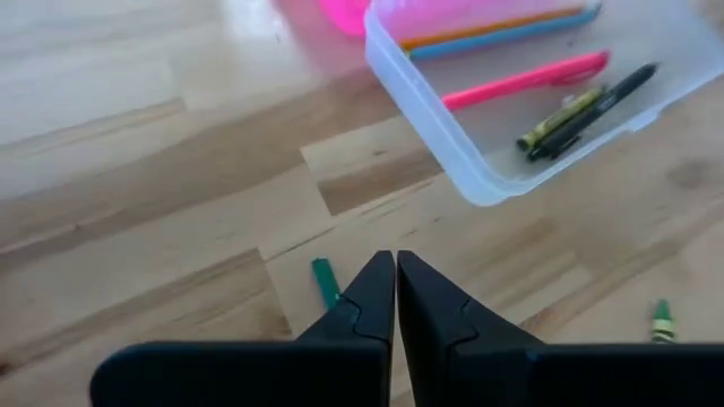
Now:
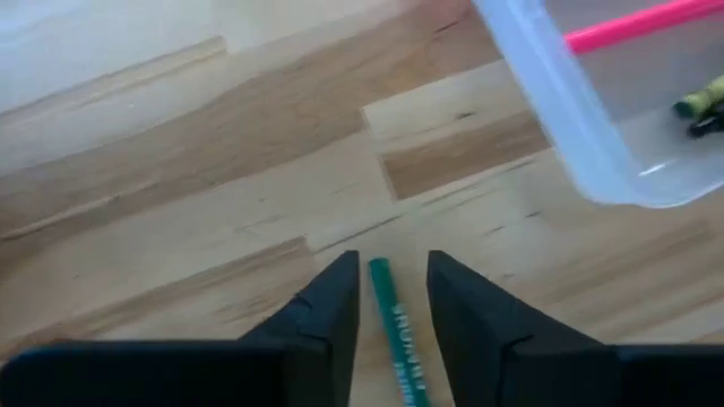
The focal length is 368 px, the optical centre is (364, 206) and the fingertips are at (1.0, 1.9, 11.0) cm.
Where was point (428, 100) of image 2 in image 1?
[350, 142]
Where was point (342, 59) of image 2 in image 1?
[282, 115]
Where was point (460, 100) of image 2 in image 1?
[375, 142]
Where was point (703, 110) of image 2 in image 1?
[533, 143]
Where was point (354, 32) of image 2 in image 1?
[290, 96]
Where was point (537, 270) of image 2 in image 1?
[446, 260]
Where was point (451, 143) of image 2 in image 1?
[372, 171]
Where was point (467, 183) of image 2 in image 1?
[386, 200]
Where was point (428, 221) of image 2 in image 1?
[359, 229]
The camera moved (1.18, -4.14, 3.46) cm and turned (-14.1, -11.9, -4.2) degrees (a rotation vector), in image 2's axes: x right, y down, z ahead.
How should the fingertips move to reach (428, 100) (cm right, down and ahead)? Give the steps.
Match in image 1: (350, 142)
Lens distortion: small
With the camera's turn undone = (350, 142) rotated by (14.1, 11.9, 4.2) degrees = (438, 42)
Shift in y = 42 - 100 = -58 px
Pixels from centre = 42 - 206 = -164 px
Depth = (focal length * move down - pixels from centre * move ahead) / shift = (368 * (-4.14) - (-164) * 3.46) / (-58) = (-1523.52 - (-567.44)) / (-58) = -956.08 / (-58) = 16.5 cm
Right of the camera = (x - centre x) * depth / focal length = (428 - 364) * 16.5 / 368 = 2.9 cm
Down from the camera = (y - centre y) * depth / focal length = (100 - 206) * 16.5 / 368 = -4.8 cm
Offset = (right, down, depth) - fingertips = (2.9, -4.8, 16.5) - (1.0, 1.9, 11.0) = (1.9, -6.7, 5.5) cm
Would closing now pinch that exact spot? no
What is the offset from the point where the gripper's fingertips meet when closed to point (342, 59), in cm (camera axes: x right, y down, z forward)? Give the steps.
Match in image 1: (282, 115)
Lens distortion: small
With the camera's turn undone = (282, 115) rotated by (14.1, 11.9, 4.2) degrees = (367, 10)
Shift in y = 10 - 59 = -49 px
Pixels from centre = 10 - 206 = -196 px
Depth = (focal length * move down - pixels from centre * move ahead) / shift = (368 * (-4.14) - (-196) * 3.46) / (-49) = (-1523.52 - (-678.16)) / (-49) = -845.36 / (-49) = 17.3 cm
Right of the camera = (x - centre x) * depth / focal length = (342 - 364) * 17.3 / 368 = -1.0 cm
Down from the camera = (y - centre y) * depth / focal length = (59 - 206) * 17.3 / 368 = -6.9 cm
Offset = (right, down, depth) - fingertips = (-1.0, -6.9, 17.3) - (1.0, 1.9, 11.0) = (-2.0, -8.8, 6.3) cm
Would closing now pinch that exact spot? no
